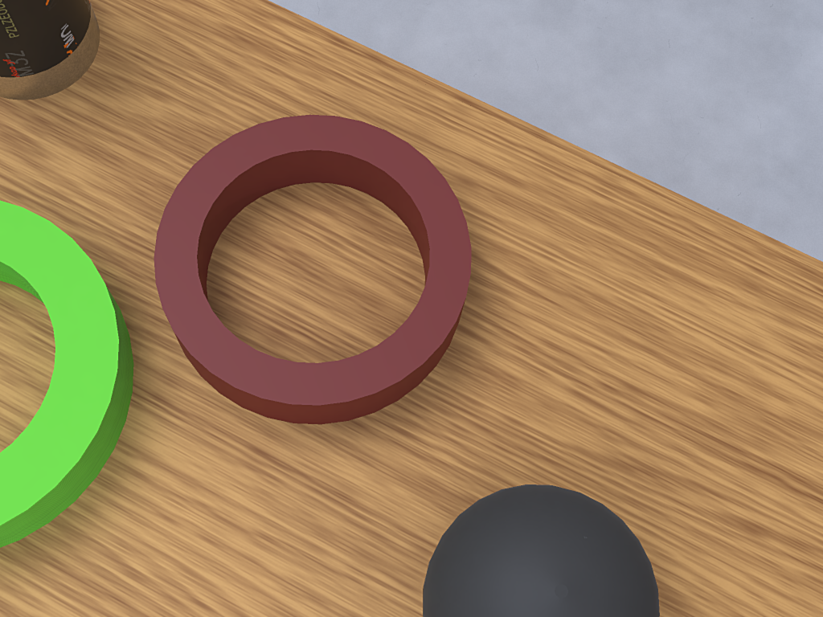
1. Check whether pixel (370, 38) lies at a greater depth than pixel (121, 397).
Yes
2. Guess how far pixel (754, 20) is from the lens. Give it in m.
The image puts pixel (754, 20) at a depth of 0.801 m.
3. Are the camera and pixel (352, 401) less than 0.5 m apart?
Yes
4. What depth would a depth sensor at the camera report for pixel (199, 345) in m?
From the lens, pixel (199, 345) is about 0.330 m away.
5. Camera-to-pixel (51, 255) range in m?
Pixel (51, 255) appears at a camera distance of 0.338 m.
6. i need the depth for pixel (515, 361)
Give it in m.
Measured from the camera, pixel (515, 361) is 0.359 m away.
